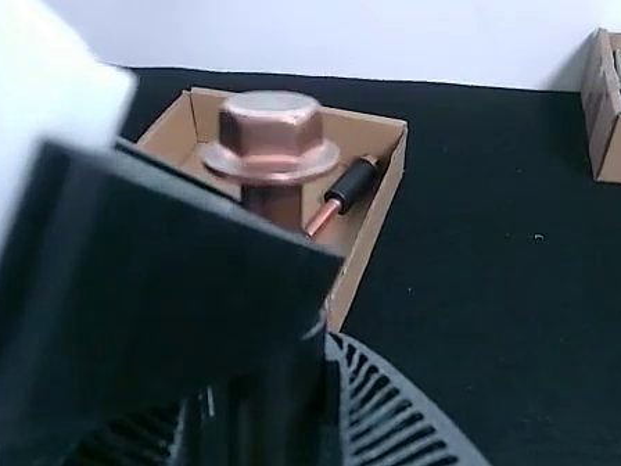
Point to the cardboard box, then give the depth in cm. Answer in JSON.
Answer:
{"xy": [370, 229], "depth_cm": 36.8}

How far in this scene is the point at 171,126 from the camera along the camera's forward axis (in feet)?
1.400

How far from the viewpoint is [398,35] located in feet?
1.581

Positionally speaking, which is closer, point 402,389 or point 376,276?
point 402,389

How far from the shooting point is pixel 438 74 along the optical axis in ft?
1.632

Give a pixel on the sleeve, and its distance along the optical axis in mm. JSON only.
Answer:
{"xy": [273, 430], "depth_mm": 120}

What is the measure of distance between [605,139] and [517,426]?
197 millimetres

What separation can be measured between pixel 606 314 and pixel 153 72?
0.396m

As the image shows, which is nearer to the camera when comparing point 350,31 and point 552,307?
point 552,307

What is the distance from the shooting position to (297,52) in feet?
1.656

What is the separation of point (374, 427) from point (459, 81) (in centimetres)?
43.9

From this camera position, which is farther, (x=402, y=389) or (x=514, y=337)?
(x=514, y=337)

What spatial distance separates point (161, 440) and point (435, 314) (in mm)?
261

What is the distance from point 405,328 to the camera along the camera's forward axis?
0.335 meters

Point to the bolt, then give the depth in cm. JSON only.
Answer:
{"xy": [265, 142], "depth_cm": 9.8}

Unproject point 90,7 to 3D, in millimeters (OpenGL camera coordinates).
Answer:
(-177, 182, -504)

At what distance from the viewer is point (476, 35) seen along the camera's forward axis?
0.472 metres

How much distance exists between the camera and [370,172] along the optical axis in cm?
40.1

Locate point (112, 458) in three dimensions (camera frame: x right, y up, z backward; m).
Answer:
(-0.029, -0.033, -0.090)

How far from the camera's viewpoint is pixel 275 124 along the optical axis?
0.316ft
